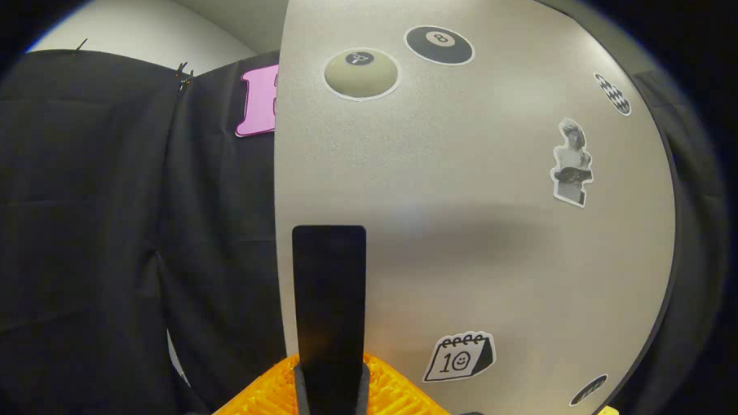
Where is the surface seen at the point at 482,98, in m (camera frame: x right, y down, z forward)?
(0.074, -0.081, 0.141)

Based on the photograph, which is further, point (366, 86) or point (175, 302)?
point (175, 302)

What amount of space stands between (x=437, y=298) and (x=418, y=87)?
0.469 ft

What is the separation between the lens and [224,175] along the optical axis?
0.479 m

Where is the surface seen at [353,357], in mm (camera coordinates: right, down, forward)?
(-5, 78, 101)

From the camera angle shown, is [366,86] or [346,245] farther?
[366,86]

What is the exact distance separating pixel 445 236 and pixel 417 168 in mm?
44

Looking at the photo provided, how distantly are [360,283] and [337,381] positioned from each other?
0.060 metres

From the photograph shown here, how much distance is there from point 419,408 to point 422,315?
64 mm

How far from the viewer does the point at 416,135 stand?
5.59 inches

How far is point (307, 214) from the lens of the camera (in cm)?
14.3

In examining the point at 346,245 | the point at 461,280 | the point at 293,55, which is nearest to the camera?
the point at 346,245

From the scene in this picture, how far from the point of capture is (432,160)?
0.140 meters

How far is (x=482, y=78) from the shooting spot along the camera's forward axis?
0.462 feet

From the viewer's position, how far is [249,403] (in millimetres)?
65

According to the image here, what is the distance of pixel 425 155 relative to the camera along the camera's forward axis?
0.140m

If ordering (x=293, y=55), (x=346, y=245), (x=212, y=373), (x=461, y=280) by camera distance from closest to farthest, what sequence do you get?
(x=346, y=245) < (x=461, y=280) < (x=293, y=55) < (x=212, y=373)

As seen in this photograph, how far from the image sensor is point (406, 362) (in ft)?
0.429

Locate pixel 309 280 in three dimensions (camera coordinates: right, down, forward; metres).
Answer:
(-0.025, 0.036, 0.105)

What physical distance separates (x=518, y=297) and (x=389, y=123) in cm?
13.8

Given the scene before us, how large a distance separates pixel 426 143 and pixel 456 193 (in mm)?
36

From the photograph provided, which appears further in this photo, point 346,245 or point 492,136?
point 492,136

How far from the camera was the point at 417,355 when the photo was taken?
131mm
